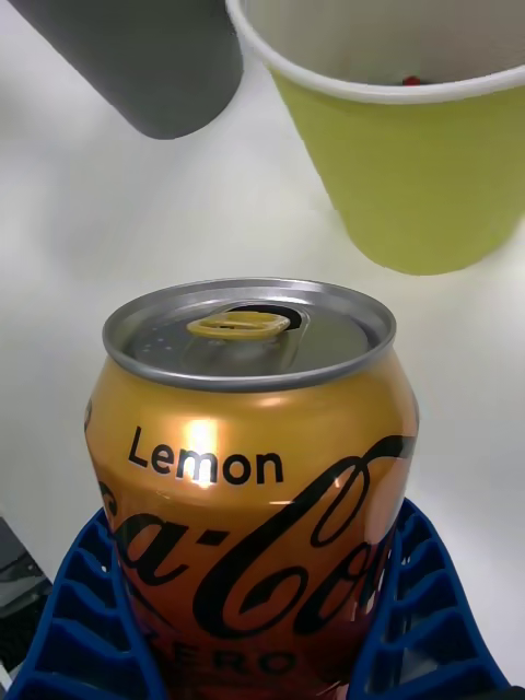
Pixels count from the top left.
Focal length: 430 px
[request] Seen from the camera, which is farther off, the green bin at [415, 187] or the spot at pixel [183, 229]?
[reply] The spot at pixel [183, 229].
